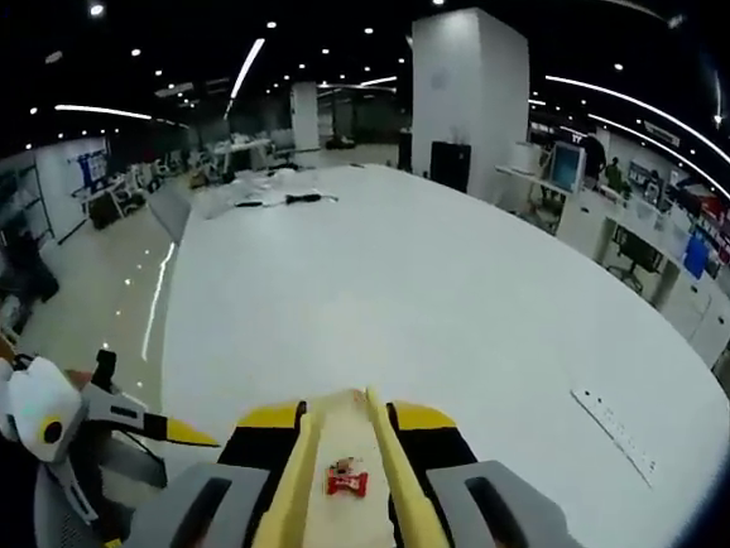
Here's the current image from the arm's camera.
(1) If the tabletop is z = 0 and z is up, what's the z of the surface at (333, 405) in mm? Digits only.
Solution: 22
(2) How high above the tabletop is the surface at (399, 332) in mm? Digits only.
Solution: 0
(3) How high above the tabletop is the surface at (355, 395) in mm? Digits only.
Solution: 27
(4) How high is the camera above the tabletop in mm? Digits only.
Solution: 322
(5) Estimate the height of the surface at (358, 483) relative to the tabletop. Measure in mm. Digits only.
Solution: 16
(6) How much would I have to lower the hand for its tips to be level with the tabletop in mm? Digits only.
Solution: 202
